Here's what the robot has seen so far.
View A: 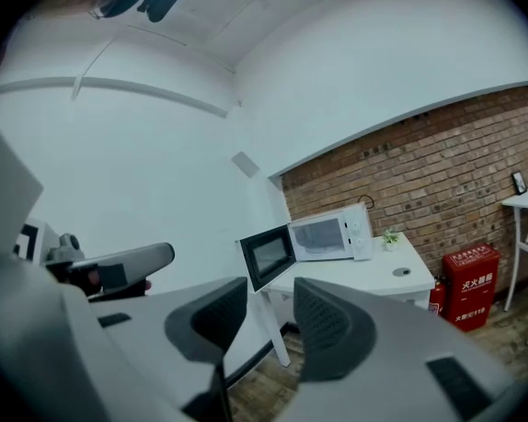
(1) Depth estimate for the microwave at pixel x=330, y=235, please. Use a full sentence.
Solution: The image puts the microwave at pixel x=330, y=235 at a depth of 67.0 cm.
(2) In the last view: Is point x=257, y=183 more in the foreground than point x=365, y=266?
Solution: nope
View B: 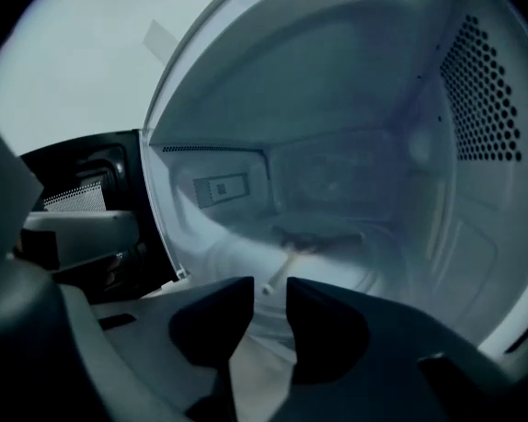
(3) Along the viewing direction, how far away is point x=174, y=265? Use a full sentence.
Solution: Seen from the camera, point x=174, y=265 lies at a depth of 19.5 cm.
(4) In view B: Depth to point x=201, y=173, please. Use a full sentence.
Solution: The distance between the lens and point x=201, y=173 is 23.7 cm.
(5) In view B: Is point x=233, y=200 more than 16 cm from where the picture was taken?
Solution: yep
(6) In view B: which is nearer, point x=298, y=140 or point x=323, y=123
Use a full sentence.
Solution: Of point x=298, y=140 and point x=323, y=123, the camera is closer to point x=323, y=123.
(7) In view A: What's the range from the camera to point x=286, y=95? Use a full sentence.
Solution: Measured from the camera, point x=286, y=95 is 93.0 cm away.
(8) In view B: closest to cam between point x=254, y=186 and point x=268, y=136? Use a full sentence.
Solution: The nearer to the camera, of point x=254, y=186 and point x=268, y=136, is point x=268, y=136.
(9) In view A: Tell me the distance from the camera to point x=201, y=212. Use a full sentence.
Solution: In camera coordinates, point x=201, y=212 has a depth of 84.1 cm.
